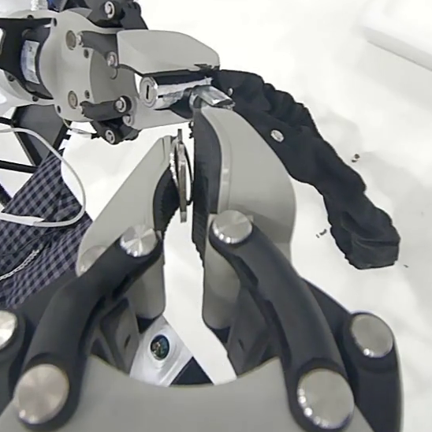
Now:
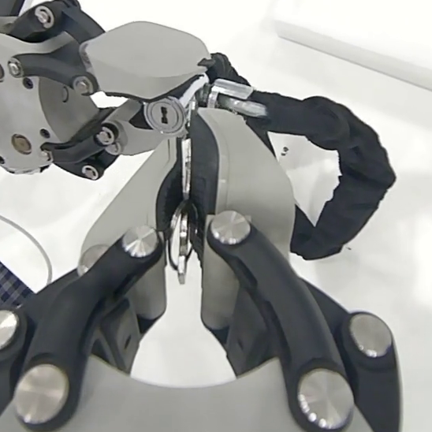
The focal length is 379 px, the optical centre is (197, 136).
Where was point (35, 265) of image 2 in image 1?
hidden
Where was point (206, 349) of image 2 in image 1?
hidden
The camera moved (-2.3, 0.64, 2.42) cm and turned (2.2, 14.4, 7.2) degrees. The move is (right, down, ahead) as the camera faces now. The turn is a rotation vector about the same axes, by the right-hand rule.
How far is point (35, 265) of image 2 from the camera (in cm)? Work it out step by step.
In image 1: hidden, so can't triangulate
Depth by eye ≈ 49.1 cm
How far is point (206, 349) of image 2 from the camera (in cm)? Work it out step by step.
In image 1: hidden, so can't triangulate
Depth by eye ≈ 36.9 cm
